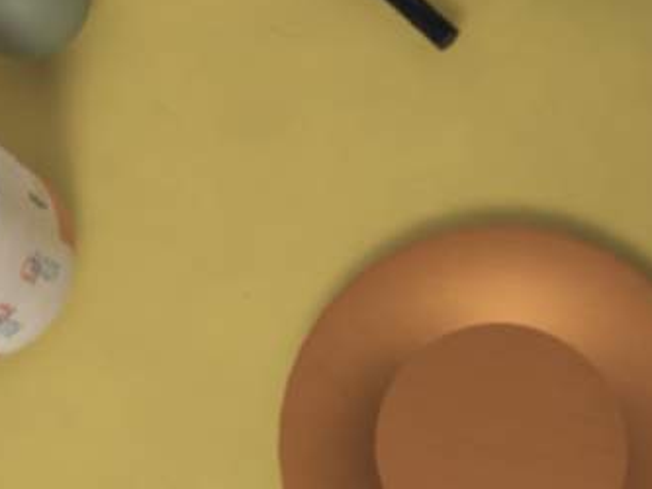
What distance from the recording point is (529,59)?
25.00 inches

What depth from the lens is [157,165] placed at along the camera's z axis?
25.50 inches

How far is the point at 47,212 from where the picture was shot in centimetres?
60.7

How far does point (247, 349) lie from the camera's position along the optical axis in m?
0.625

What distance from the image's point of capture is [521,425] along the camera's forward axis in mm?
600

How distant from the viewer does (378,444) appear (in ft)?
1.987
